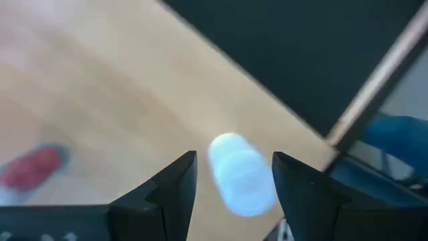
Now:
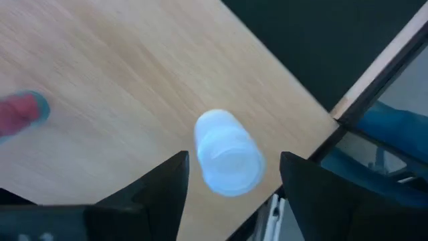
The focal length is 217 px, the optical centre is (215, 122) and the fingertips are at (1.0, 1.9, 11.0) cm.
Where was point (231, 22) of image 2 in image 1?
[227, 67]
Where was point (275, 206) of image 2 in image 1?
[283, 230]
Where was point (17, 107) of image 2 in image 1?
[38, 160]
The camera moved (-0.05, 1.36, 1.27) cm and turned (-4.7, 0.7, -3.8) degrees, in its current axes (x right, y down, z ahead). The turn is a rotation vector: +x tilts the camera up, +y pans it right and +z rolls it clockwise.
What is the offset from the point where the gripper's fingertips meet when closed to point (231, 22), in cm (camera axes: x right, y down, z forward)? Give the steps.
In image 1: (227, 67)
Lens distortion: small
With the camera's turn undone = (227, 67) rotated by (4.7, -0.7, 3.8) degrees = (229, 49)
Disparity in y = 49 - 22 = 27 px
Pixels from centre = 49 - 122 = -73 px
Depth = (focal length * move down - pixels from centre * move ahead) / disparity = (217 * 1.36 - (-73) * 1.27) / 27 = (295.12 - (-92.71)) / 27 = 387.83 / 27 = 14.4 cm
Right of the camera = (x - centre x) * depth / focal length = (231 - 215) * 14.4 / 217 = 1.1 cm
Down from the camera = (y - centre y) * depth / focal length = (22 - 122) * 14.4 / 217 = -6.6 cm
From the fingertips = (right, down, depth) - fingertips = (1.1, -6.6, 14.4) - (1.0, 1.9, 11.0) = (0.1, -8.5, 3.4) cm
Between the fingers? no
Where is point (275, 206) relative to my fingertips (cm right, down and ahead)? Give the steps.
In image 1: (283, 230)
Lens distortion: small
With the camera's turn undone = (283, 230) rotated by (4.7, -0.7, 3.8) degrees = (271, 212)
Disparity in y = 212 - 206 = 6 px, too small to triangulate
Depth ~ 23.9 cm
Right of the camera = (x - centre x) * depth / focal length = (275 - 215) * 23.9 / 217 = 6.6 cm
Down from the camera = (y - centre y) * depth / focal length = (206 - 122) * 23.9 / 217 = 9.3 cm
From the fingertips = (right, down, depth) - fingertips = (6.6, 9.3, 23.9) - (1.0, 1.9, 11.0) = (5.6, 7.4, 12.9) cm
Between the fingers? no
